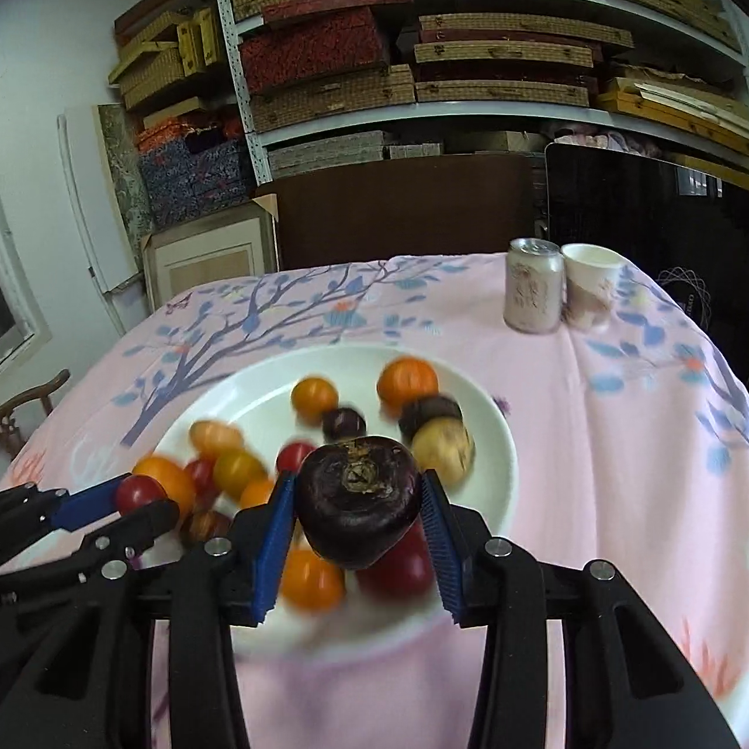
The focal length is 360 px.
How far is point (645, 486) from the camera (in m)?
0.180
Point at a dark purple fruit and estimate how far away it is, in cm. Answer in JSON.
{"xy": [358, 507], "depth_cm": 10.6}
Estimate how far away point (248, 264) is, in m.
1.163
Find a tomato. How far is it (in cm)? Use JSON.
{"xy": [140, 493], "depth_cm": 15.5}
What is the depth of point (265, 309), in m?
0.504
